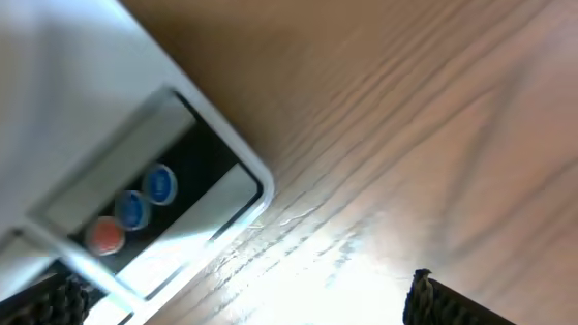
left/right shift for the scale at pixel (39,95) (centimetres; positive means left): +7
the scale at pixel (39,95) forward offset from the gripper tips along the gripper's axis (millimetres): 41
